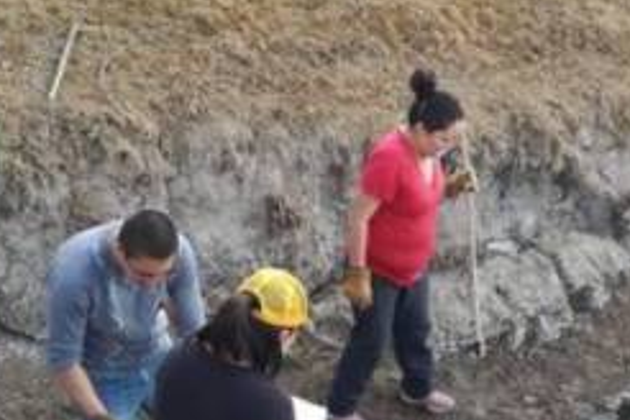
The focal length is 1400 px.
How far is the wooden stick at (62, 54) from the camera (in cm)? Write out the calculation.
Endpoints: (79, 15), (49, 102)
True span: about 35.5 cm
Apparent span = sqrt((79 - 49)^2 + (102 - 15)^2) = 92 px
Depth = focal length * true span / apparent span = 1400 * 35.5 / 92 = 540.2 cm
